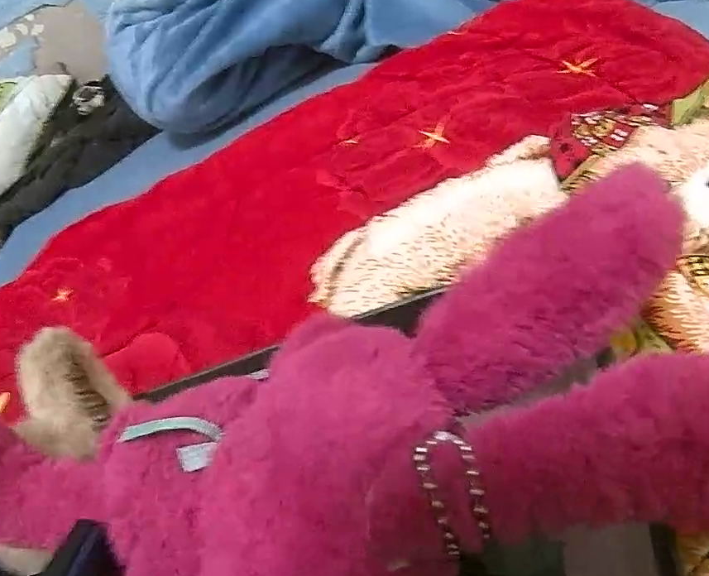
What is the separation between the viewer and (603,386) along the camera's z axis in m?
0.08

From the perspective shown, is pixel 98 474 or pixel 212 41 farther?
pixel 212 41

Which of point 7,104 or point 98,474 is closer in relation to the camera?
point 98,474

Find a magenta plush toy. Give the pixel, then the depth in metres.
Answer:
(283,541), 0.077 metres

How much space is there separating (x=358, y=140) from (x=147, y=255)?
180 millimetres

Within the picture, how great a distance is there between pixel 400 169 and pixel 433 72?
128mm

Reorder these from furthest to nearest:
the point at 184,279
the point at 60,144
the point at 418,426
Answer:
the point at 60,144, the point at 184,279, the point at 418,426

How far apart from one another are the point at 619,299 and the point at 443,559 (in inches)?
2.39

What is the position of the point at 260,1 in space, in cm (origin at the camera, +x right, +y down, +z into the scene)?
(-8.5, -32.0, 49.1)

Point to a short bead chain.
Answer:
[447,492]

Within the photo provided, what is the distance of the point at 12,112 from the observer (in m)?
0.82

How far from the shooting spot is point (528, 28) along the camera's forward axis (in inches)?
13.99

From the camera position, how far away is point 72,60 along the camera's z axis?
0.91 metres

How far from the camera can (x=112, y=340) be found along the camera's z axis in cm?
31.1

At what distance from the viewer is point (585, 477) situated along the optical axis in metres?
0.07

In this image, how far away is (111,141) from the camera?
2.267 ft

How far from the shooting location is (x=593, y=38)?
12.34 inches

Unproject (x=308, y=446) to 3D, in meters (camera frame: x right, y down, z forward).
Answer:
(-0.008, 0.027, 0.084)

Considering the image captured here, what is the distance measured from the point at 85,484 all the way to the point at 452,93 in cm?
33.0
